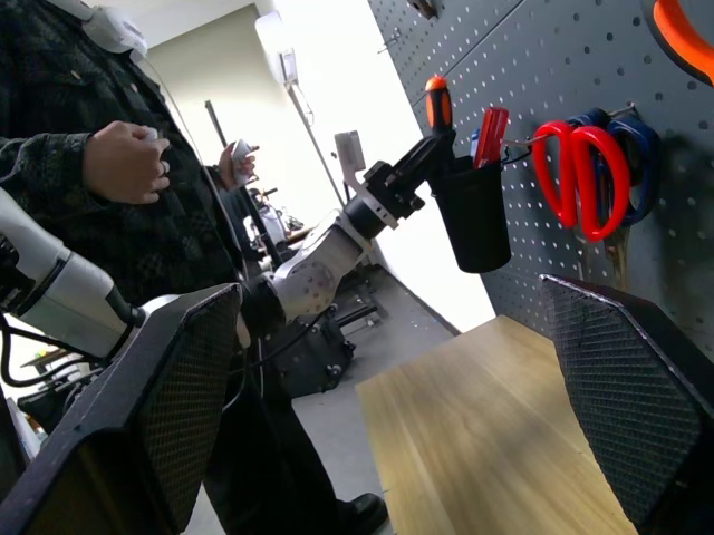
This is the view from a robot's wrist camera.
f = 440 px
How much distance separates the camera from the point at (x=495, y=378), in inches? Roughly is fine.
24 inches

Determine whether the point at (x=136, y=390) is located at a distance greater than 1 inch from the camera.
yes

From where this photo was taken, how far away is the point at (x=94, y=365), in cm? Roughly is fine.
40 centimetres

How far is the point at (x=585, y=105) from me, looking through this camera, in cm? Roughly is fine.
34 centimetres

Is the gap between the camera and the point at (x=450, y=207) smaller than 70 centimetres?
yes

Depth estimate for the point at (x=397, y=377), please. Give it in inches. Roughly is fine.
30 inches

